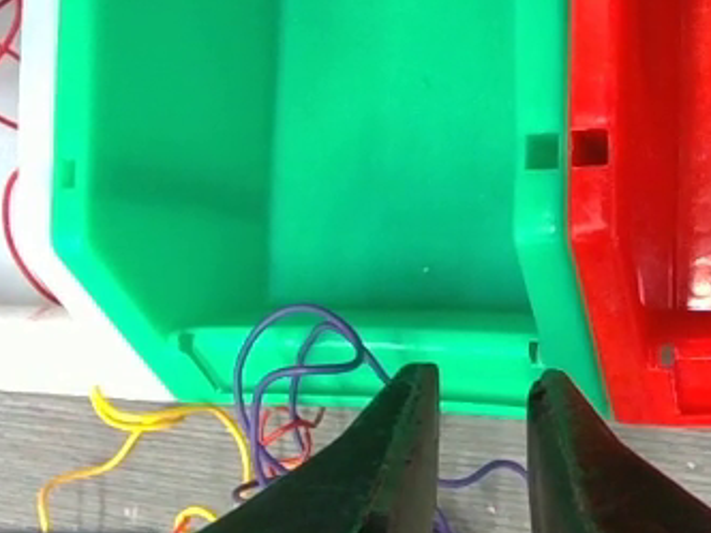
For my depth test, please say which of pixel (x=275, y=1) and pixel (x=69, y=240) is the farther object.
pixel (x=275, y=1)
Straight-line distance, pixel (x=39, y=210) to pixel (x=350, y=140)?
about 0.09 m
Estimate depth: pixel (x=48, y=409).
about 0.33 m
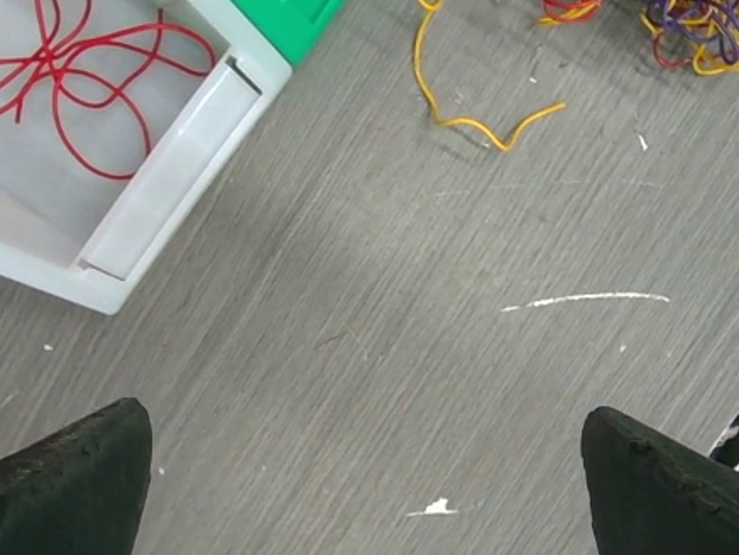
Straight-line distance, pixel (x=224, y=396) to pixel (x=459, y=371)?
about 0.11 m
Estimate depth: pixel (x=163, y=308).
about 0.32 m
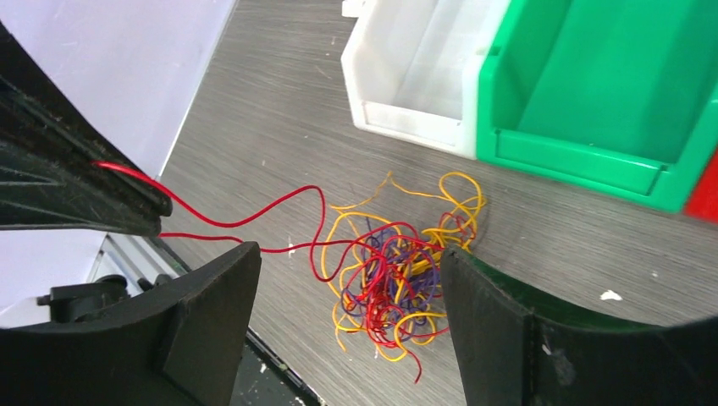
Straight-line distance, pixel (x=411, y=323) to pixel (x=227, y=159)?
about 0.34 m
Estimate depth: pixel (x=411, y=323).
about 0.29 m
